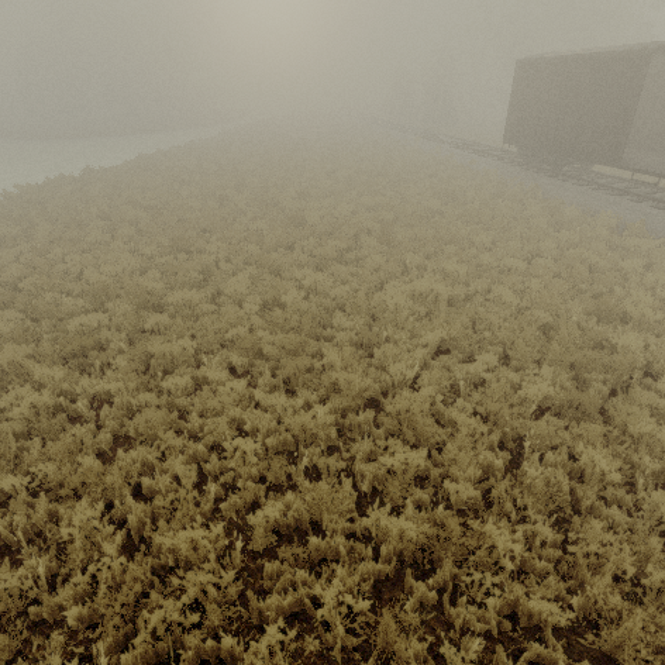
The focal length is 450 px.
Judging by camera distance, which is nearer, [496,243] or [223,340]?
[223,340]

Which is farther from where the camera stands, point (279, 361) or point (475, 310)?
point (475, 310)

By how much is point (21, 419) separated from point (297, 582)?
5.04 meters

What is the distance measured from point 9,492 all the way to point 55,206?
1714cm

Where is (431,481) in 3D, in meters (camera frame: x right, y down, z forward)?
(1.31, 1.99, 6.17)

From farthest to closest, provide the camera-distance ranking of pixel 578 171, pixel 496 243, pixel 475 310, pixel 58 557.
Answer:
1. pixel 578 171
2. pixel 496 243
3. pixel 475 310
4. pixel 58 557

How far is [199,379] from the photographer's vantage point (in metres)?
8.14

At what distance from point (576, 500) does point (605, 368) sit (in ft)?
12.1

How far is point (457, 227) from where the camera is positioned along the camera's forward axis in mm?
15831

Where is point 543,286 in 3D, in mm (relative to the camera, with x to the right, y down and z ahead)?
(4960, -1095, 11032)

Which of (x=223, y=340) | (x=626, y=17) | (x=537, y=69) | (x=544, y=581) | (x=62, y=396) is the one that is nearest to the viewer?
(x=544, y=581)

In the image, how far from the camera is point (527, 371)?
317 inches

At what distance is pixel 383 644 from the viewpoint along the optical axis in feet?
14.4

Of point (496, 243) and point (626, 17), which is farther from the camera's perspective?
point (626, 17)

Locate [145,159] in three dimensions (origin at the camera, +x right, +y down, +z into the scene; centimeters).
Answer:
(-1221, -1124, 2851)

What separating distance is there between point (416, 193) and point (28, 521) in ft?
59.5

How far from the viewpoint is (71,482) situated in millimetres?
5798

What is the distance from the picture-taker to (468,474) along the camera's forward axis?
5943 mm

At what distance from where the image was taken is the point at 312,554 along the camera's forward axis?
16.9ft

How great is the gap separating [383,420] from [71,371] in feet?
18.4
